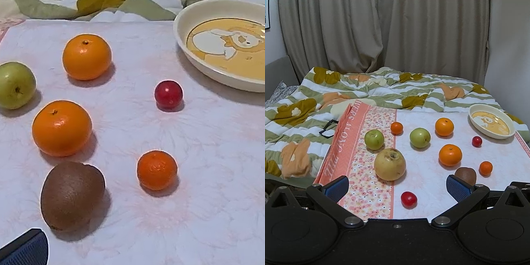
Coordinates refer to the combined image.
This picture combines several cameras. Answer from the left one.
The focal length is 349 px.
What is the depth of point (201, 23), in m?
0.480
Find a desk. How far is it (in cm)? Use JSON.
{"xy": [244, 152], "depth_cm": 35.1}
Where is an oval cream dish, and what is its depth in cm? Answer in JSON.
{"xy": [247, 79], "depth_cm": 36.8}
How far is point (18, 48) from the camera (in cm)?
45.2
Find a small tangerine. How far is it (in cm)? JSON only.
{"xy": [157, 170], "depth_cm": 30.4}
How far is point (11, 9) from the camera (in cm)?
81.3
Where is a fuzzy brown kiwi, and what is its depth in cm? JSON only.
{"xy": [72, 195], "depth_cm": 27.2}
